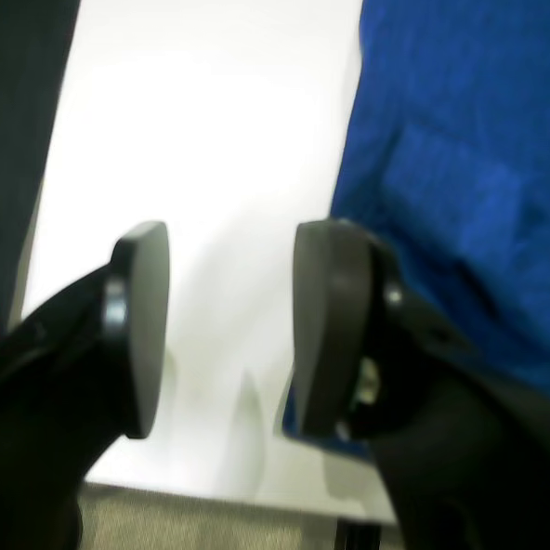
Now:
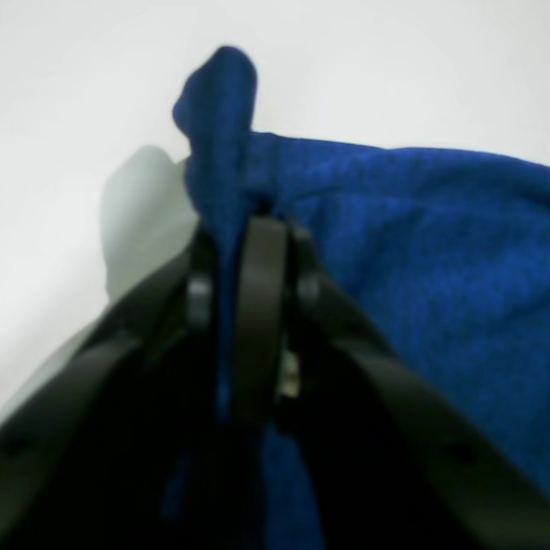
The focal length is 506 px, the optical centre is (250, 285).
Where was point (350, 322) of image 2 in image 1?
on the gripper
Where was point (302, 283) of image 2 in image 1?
on the gripper
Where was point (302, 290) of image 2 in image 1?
on the gripper
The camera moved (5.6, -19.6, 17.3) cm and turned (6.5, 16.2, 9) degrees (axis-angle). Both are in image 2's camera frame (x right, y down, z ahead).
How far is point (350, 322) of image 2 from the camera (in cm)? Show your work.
Match in image 1: it moves with the camera, so can't triangulate
Depth by eye ~ 9.1 cm
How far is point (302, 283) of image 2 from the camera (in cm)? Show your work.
Match in image 1: it moves with the camera, so can't triangulate
Depth by eye ~ 9.9 cm
